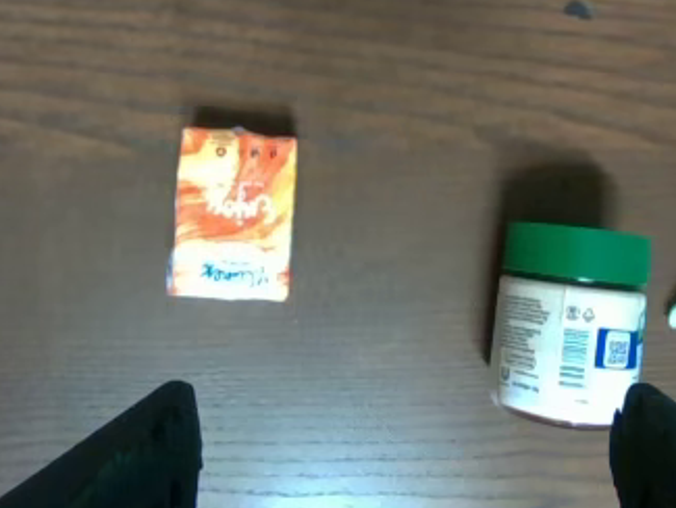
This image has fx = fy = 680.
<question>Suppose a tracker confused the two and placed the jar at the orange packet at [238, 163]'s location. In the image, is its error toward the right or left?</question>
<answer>left</answer>
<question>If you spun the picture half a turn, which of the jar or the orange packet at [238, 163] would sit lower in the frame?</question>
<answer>the orange packet</answer>
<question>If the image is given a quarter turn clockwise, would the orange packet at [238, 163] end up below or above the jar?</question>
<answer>above</answer>
